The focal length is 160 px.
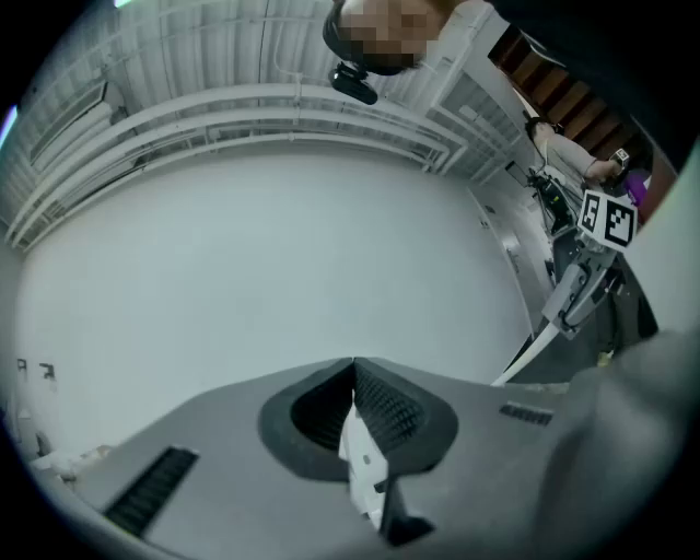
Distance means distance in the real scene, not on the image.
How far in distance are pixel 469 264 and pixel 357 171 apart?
726mm

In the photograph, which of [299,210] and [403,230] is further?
[403,230]

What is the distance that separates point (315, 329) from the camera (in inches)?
18.75

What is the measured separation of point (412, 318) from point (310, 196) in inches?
24.56

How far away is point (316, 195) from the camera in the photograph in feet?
2.104

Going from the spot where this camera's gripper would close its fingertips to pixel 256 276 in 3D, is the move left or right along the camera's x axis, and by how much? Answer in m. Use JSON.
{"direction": "left", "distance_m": 0.309}

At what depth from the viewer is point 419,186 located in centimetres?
81.6

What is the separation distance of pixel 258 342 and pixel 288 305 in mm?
141

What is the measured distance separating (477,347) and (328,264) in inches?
27.50

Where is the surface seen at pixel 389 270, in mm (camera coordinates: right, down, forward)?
(145, -31, 593)

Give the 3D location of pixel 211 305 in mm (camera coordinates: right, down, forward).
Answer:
(-436, 84, 427)

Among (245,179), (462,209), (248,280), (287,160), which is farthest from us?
(462,209)

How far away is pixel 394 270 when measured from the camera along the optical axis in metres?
0.597

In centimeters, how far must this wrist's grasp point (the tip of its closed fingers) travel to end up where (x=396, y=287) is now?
49.3

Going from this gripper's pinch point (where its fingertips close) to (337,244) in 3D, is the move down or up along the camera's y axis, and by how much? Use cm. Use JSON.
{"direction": "up", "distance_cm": 17.9}

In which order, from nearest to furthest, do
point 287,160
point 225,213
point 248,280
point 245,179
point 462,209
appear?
point 248,280, point 225,213, point 245,179, point 287,160, point 462,209

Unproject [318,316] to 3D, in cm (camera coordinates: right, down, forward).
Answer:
(-9.6, 11.5, 49.1)

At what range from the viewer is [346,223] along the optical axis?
0.622 metres

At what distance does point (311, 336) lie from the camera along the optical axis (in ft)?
1.532

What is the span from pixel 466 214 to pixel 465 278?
0.454 meters

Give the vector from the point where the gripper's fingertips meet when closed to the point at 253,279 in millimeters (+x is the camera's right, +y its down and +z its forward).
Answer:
(-318, -52, 373)

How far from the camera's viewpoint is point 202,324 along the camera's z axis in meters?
0.403

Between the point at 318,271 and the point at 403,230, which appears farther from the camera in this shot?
the point at 403,230

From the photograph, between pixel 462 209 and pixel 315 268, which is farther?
pixel 462 209

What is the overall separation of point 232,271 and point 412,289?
63.0cm

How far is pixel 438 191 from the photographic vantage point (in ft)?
2.763

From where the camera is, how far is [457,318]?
59.0 centimetres
